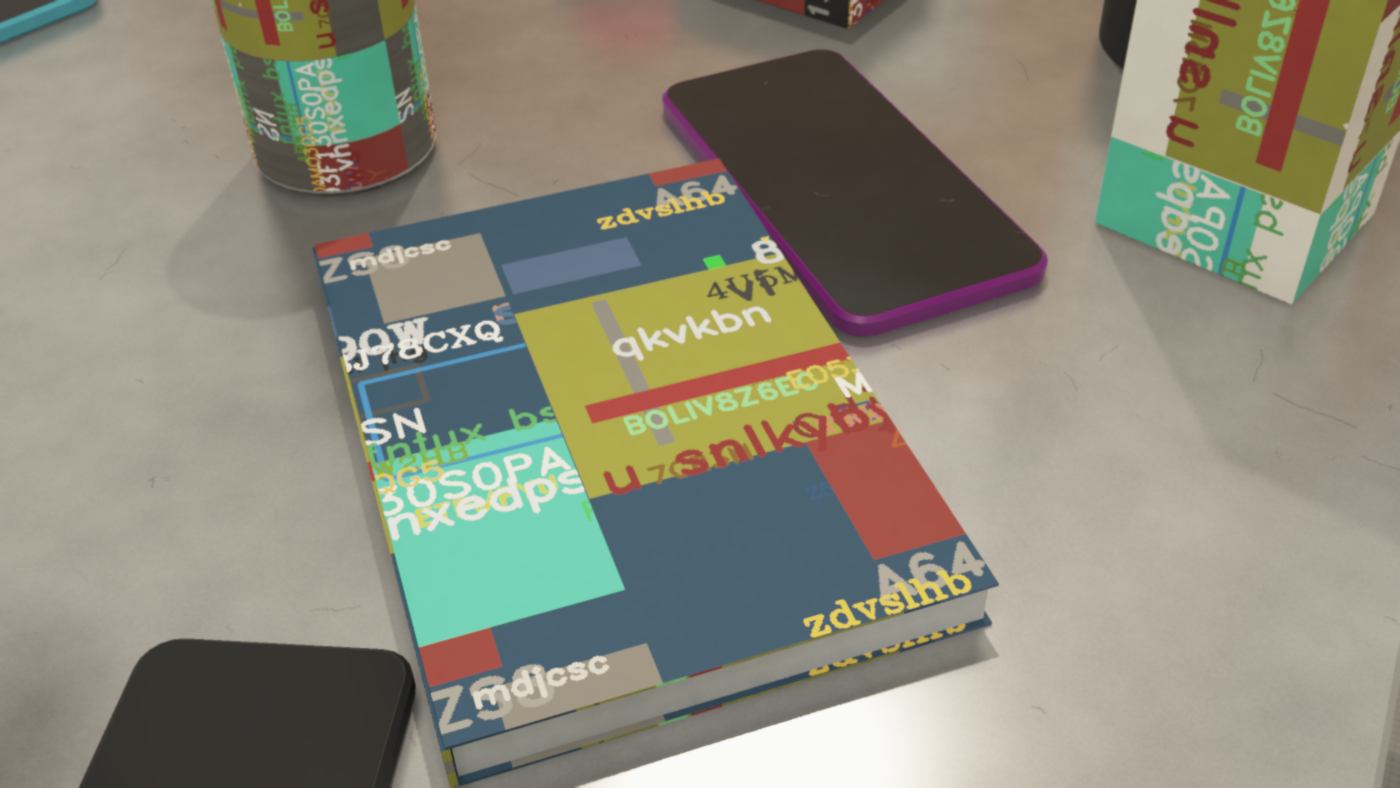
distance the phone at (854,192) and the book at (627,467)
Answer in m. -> about 0.156 m
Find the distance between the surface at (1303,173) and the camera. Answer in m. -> about 0.435 m
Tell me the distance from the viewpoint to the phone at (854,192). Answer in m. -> about 0.499 m
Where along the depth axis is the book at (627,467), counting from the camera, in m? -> about 0.392 m
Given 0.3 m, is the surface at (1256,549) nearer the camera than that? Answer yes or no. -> no
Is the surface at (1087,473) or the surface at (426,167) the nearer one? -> the surface at (1087,473)
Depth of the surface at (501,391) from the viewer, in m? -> about 0.416 m
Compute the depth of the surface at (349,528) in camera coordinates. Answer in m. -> about 0.400 m
